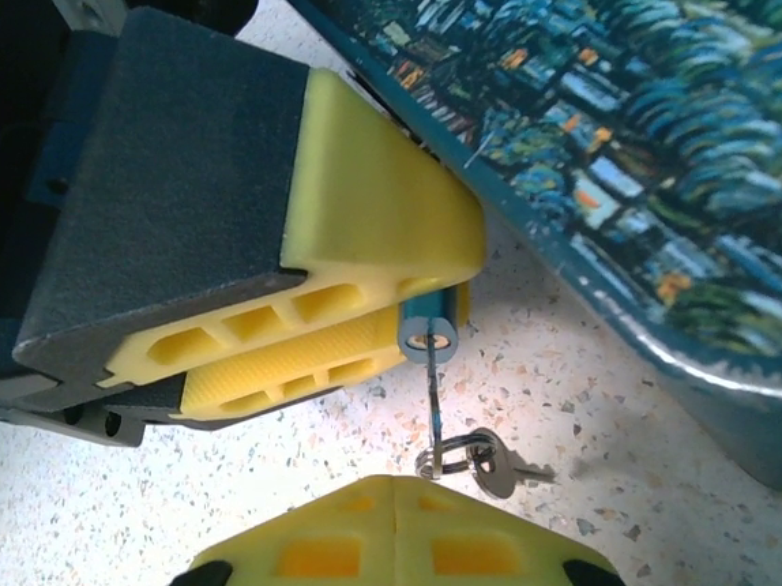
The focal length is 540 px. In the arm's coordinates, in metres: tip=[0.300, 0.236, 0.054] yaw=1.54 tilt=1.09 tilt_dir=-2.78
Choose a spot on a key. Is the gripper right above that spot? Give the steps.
Key: at (499, 466)
Spot straight below the gripper: (510, 527)
Gap right in the picture: about 0.009 m, after correcting for the viewing angle (in raw pixels, the point is left of the landing spot)
Gap up in the picture: about 0.009 m
Picture right, in the arm's axes = (cos(yaw), sin(yaw)) = (cos(1.54), sin(1.54)) = (0.031, 1.000)
Picture up, in the arm's axes = (-sin(yaw), cos(yaw)) = (-1.000, 0.031)
Move = gap right * picture right + gap up * picture up = 0.009 * (0.031, 1.000) + 0.009 * (-1.000, 0.031) = (-0.009, 0.009) m
Target = tip + move = (0.300, 0.236) + (-0.009, 0.009) = (0.291, 0.245) m
Distance to move = sqrt((-0.009)^2 + 0.009^2) = 0.013 m
Lined up (within 0.02 m)? 0.013 < 0.02, so yes
